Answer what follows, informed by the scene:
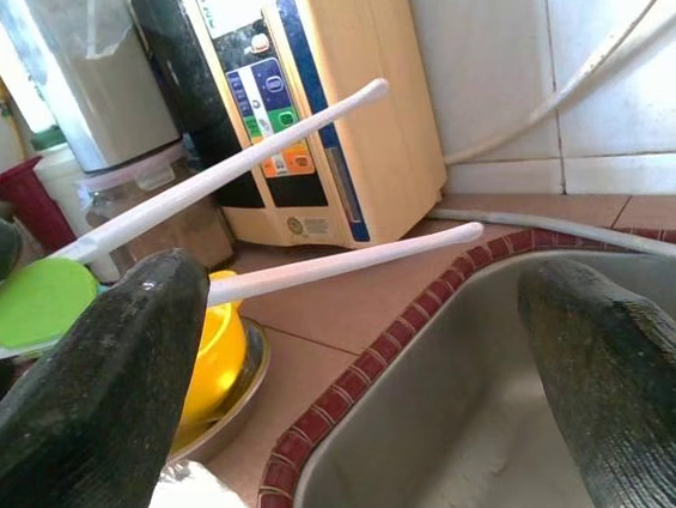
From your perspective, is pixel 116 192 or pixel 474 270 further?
pixel 116 192

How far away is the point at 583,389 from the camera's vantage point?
7.7 cm

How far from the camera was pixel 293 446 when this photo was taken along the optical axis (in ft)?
0.930

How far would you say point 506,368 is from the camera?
16.77 inches

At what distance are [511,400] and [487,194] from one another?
20.7 cm

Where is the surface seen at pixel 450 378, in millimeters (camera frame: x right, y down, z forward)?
(91, 101, 389)

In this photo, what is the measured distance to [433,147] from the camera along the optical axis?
1.557ft

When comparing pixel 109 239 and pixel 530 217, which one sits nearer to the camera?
pixel 109 239

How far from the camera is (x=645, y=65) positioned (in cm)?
36.4

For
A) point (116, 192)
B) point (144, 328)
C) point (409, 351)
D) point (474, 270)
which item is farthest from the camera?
point (116, 192)

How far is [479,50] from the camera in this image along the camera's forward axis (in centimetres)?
44.0

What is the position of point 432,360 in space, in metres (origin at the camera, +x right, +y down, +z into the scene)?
(0.073, 0.082, 0.370)

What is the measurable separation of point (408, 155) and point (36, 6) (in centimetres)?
36.2

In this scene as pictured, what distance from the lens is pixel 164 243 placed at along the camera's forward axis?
19.23 inches

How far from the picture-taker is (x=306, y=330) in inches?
15.07

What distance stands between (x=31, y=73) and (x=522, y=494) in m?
0.595

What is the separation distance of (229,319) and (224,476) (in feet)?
0.307

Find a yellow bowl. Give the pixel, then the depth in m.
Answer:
[219,348], 0.298 m
